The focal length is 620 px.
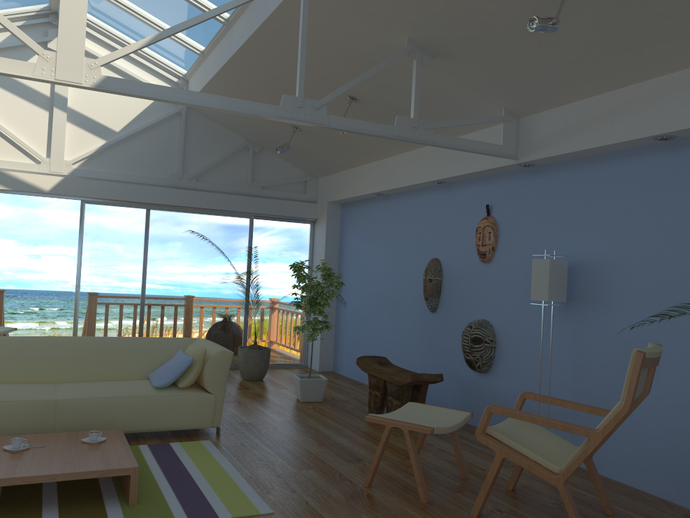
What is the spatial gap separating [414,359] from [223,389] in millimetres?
2322

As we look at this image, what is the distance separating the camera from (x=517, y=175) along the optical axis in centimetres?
511

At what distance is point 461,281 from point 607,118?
6.88ft

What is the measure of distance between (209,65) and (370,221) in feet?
8.22

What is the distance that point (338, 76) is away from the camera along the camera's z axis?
5355 millimetres

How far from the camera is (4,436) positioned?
143 inches

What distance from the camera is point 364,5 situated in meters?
4.22

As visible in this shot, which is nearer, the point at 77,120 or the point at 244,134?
the point at 77,120

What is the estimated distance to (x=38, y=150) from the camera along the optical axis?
22.8 feet

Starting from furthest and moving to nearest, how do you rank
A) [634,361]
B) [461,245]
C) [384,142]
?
[384,142], [461,245], [634,361]

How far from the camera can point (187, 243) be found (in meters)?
7.65

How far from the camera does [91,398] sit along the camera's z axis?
14.0 feet

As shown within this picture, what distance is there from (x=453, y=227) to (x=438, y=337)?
3.50 feet

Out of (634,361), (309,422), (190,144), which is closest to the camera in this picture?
(634,361)

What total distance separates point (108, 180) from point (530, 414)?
5.76 m

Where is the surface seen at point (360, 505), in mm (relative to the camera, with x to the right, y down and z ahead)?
(86, 1356, 3399)

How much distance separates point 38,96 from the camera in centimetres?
696

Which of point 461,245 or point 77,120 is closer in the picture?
point 461,245

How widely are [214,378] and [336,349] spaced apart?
3.51 meters

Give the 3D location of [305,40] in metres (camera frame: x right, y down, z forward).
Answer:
(-0.26, -1.43, 4.05)

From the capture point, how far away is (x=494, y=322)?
5.26 m

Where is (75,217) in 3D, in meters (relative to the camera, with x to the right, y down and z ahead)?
(-5.71, -0.87, 13.15)

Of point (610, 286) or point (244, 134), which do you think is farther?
point (244, 134)
